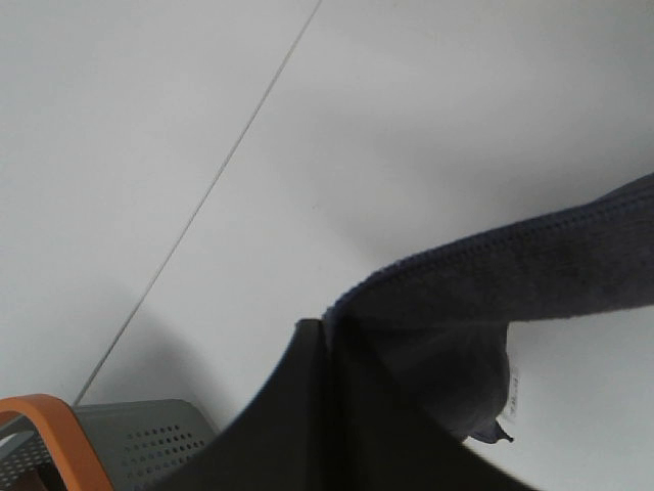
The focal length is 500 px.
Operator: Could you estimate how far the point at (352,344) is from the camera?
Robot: The point at (352,344) sits about 4.0 in away.
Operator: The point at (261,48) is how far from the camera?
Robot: 23.0 in, roughly.
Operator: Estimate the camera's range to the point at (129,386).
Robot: Approximately 21.7 in.
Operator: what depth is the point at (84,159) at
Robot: About 25.6 in from the camera.
